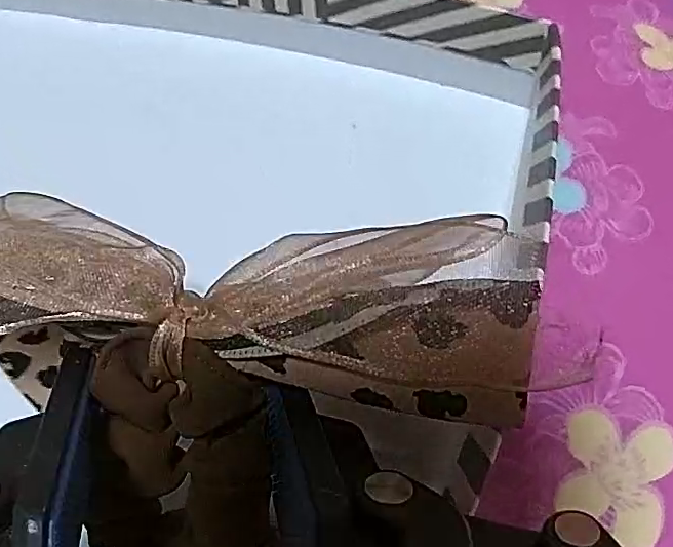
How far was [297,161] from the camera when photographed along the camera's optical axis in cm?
19.8

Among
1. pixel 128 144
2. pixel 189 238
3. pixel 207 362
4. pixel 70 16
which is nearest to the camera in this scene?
pixel 207 362

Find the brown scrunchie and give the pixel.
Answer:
(177, 497)

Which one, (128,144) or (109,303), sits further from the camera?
(128,144)

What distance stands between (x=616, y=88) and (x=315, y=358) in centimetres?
18.0

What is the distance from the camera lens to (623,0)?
247 millimetres

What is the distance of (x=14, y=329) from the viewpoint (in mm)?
108

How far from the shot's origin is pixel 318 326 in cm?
10.4

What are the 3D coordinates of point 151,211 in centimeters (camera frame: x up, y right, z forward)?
(1.9, -5.7, 18.9)

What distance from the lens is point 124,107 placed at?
21.3 cm

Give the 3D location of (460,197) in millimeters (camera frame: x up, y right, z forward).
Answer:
(22, 38, 190)

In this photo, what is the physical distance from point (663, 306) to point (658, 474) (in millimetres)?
50

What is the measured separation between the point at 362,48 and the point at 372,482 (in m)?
0.17

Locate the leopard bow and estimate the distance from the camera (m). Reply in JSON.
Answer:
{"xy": [234, 312], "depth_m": 0.106}

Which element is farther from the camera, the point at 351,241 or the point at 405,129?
the point at 405,129

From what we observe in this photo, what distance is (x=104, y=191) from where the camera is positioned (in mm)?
194

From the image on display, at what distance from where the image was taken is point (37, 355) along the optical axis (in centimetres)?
11.5

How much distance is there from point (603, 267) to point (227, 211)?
0.12 m

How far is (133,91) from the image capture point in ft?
0.71
